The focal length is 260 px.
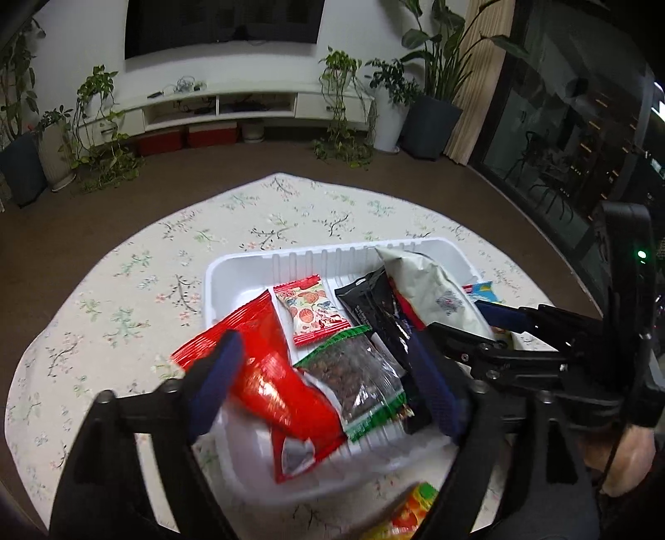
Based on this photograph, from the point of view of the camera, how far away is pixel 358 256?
0.891 feet

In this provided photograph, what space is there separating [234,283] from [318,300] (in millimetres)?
82

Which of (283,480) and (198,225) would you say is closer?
(283,480)

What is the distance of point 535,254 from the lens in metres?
1.465

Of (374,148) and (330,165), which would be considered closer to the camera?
(330,165)

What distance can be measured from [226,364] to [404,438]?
15.7 centimetres

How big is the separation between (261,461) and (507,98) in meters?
3.068

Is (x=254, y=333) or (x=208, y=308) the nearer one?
(x=254, y=333)

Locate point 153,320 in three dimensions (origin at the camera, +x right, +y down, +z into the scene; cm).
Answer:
(-16.1, 5.1, 19.9)

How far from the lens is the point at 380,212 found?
383 millimetres

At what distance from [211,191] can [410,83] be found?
1657mm

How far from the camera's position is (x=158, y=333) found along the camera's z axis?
19.1cm

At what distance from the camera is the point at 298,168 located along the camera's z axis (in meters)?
1.691

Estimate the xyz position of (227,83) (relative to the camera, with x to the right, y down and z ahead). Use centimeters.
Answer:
(-70.7, -134.7, 142.8)

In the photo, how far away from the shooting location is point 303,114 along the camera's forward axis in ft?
5.096

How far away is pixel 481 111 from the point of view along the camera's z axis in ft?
5.719

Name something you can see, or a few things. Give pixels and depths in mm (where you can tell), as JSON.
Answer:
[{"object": "small red-and-white candy pack", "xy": [309, 308], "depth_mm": 226}, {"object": "yellow-orange pack", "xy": [411, 515]}, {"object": "white tray", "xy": [245, 274], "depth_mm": 239}, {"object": "red bag", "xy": [266, 357], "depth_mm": 144}, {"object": "black pack", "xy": [373, 308], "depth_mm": 216}, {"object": "grey-white bag", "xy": [432, 287], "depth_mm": 201}]

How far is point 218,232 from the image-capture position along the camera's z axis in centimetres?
29.5
